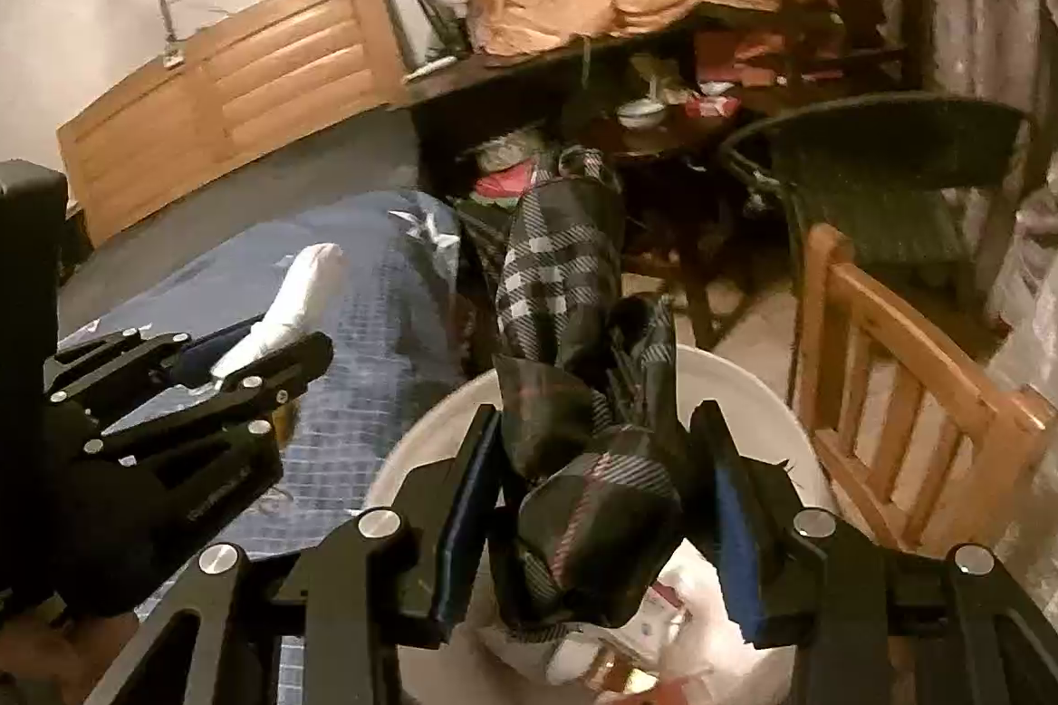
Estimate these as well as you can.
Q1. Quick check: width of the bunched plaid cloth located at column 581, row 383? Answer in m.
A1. I'd estimate 0.035 meters.

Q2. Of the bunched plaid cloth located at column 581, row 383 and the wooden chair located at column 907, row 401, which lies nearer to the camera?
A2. The bunched plaid cloth is in front.

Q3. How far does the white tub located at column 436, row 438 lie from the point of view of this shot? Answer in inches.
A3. 13.1 inches or so.

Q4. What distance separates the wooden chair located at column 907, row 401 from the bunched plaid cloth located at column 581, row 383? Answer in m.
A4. About 0.337 meters apart.

